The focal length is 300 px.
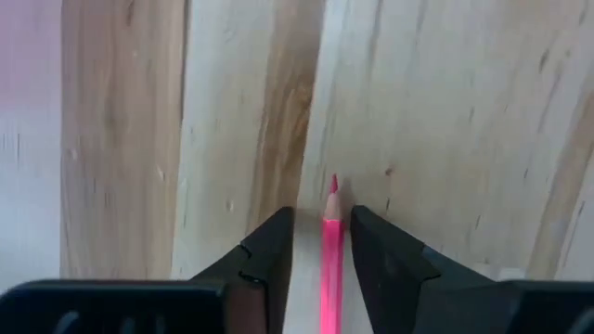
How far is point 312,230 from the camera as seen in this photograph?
0.09 meters

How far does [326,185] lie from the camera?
0.310 feet

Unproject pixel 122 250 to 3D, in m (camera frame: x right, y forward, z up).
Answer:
(-0.061, 0.104, -0.028)

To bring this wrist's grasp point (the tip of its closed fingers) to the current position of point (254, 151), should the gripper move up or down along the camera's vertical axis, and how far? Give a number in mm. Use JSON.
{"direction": "up", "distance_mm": 25}

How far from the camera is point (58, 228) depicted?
0.10 m

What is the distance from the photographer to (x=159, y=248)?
0.10 m

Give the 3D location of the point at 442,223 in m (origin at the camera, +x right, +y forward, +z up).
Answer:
(0.045, 0.095, -0.017)

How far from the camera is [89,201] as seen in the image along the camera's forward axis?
0.330 feet

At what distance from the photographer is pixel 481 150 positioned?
8.9 cm

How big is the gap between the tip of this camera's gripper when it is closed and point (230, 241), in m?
0.04

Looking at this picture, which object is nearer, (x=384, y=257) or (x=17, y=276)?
(x=384, y=257)

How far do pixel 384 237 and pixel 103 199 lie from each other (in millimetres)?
91

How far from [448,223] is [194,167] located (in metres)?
0.08

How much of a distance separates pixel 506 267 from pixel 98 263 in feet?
0.45

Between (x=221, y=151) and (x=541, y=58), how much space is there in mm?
96

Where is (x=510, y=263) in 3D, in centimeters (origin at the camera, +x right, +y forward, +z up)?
(6.8, 9.6, -3.0)

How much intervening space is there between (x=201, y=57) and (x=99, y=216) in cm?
6.4

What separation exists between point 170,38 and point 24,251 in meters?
0.09

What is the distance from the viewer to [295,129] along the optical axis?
3.60 inches

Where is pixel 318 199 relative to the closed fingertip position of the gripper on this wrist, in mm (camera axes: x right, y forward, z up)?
(-4, -14, 10)

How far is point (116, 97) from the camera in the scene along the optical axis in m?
0.09

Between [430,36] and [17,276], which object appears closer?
[430,36]

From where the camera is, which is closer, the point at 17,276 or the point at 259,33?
the point at 259,33

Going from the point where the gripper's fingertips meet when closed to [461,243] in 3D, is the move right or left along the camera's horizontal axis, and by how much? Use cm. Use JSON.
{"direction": "right", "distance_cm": 4.2}

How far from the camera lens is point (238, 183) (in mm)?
96
